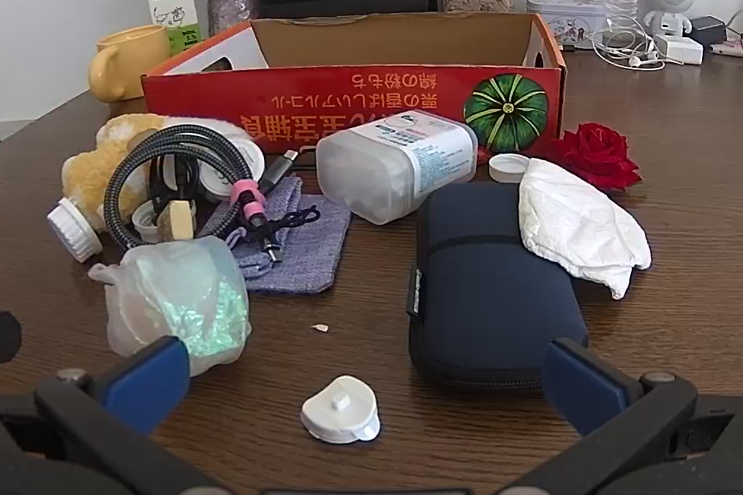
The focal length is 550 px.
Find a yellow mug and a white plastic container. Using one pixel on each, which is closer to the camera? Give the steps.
Yellow mug: at (129, 53), depth: about 59.3 cm
White plastic container: at (376, 169), depth: about 30.2 cm
Comparison: 30.2 < 59.3
Closer: white plastic container
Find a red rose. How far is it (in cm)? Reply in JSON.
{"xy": [591, 152], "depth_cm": 32.6}
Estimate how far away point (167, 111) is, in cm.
42.1
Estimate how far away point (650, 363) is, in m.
0.209
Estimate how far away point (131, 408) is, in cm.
9.4
